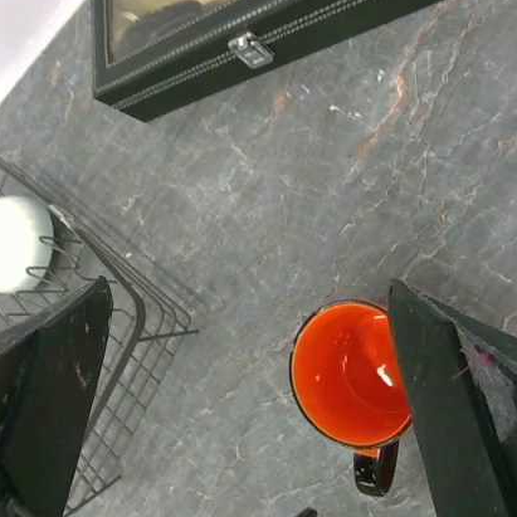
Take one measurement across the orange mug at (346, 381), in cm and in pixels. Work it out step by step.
Real size ≈ 11.9 cm
Edge pixels: (328, 306), (374, 495)
Size in the image = √((374 - 328)² + (495 - 306)²) = 195 px
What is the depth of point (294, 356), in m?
0.324
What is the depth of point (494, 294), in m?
0.346
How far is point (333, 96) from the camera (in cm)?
43.6
